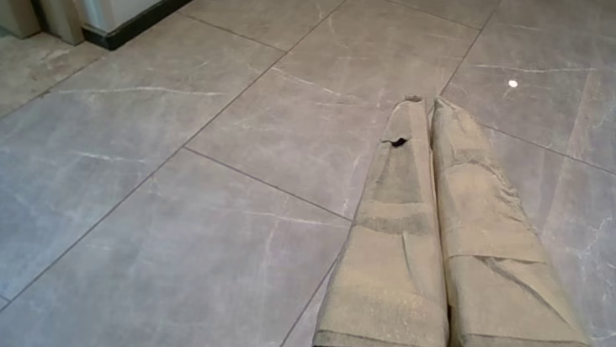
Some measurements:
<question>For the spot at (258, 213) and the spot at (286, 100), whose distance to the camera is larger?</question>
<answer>The spot at (286, 100)</answer>
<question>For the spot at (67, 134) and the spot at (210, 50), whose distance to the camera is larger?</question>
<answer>The spot at (210, 50)</answer>
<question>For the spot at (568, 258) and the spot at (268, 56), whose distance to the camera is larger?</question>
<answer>The spot at (268, 56)</answer>
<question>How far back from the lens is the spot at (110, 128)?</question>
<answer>Roughly 119.1 centimetres</answer>
